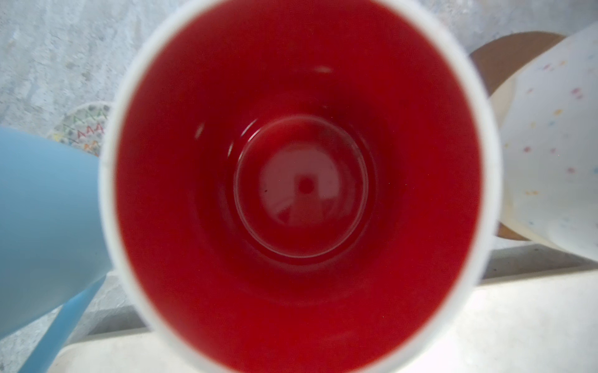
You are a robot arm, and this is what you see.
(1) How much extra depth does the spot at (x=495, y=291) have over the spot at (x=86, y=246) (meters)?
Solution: 0.035 m
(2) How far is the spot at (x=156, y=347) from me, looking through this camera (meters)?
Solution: 0.141 m
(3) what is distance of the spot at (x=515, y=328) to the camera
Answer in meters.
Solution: 0.127 m
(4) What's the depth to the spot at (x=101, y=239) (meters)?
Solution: 0.100 m
